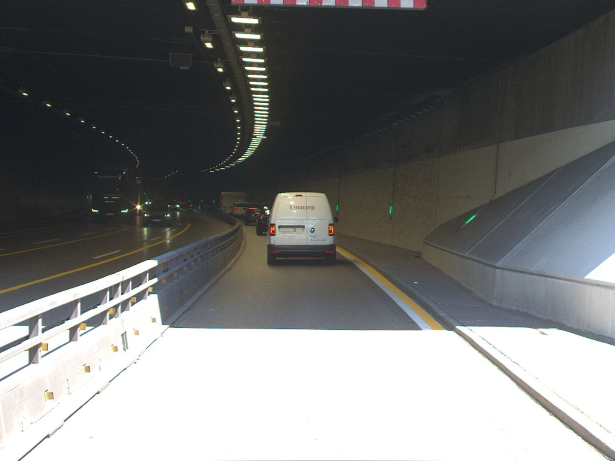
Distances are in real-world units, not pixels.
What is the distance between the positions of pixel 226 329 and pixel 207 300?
14.3 ft

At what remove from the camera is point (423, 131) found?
149ft

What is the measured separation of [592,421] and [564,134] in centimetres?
1709

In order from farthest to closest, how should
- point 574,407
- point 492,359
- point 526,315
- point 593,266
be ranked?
point 526,315, point 593,266, point 492,359, point 574,407

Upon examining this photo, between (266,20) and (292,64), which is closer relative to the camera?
(266,20)

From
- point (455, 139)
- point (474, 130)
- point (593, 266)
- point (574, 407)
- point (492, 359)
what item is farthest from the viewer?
point (455, 139)

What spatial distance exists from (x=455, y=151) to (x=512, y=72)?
26.5 feet

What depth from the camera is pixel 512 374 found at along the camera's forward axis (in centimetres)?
1219

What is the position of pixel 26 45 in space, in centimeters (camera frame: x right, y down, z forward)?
(-689, -450, 3236)

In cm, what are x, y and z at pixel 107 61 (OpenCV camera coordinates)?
(-539, -452, 3555)

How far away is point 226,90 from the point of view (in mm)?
42655

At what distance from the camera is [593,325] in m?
15.9

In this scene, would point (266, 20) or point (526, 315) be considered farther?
point (266, 20)

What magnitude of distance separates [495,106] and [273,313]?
15.9m

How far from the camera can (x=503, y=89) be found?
31989 millimetres

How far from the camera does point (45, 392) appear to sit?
861 centimetres

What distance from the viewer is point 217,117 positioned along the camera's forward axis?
5689cm

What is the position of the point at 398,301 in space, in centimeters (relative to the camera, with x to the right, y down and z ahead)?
(142, 110, 2053)

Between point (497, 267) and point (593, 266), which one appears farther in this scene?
point (497, 267)

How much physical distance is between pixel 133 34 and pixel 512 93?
8.96m

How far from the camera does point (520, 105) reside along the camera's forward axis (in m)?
30.0

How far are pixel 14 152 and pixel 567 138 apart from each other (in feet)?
192

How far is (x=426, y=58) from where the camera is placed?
1184 inches
